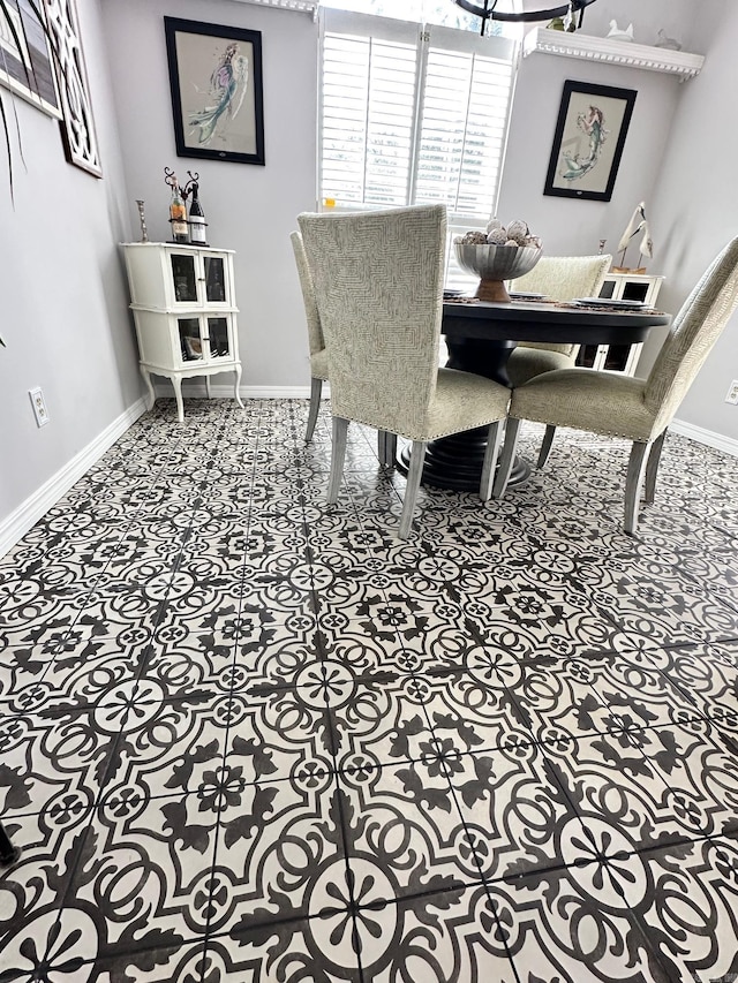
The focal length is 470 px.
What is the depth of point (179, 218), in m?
2.729
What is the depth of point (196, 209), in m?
2.764
